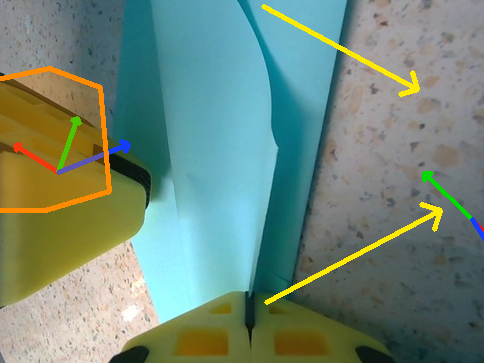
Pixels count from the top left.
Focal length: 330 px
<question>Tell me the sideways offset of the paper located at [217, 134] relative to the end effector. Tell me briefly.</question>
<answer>Laterally, the paper located at [217, 134] lies away from the gripper tips by 1.0 cm left.</answer>
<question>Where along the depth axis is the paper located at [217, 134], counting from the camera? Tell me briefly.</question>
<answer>The estimated depth of the paper located at [217, 134] from the camera is 9.8 cm.</answer>
